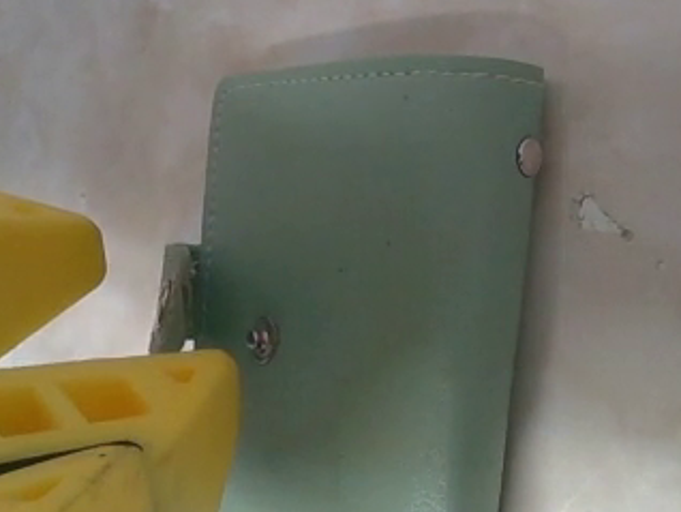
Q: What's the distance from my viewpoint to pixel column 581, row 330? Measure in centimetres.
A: 14.1
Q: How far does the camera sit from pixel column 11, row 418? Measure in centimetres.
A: 11.0
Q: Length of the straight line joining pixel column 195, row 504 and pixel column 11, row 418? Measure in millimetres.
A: 26
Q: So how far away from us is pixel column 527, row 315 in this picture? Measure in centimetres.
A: 14.9
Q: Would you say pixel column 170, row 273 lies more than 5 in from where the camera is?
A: Yes.
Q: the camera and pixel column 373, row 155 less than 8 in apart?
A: Yes.
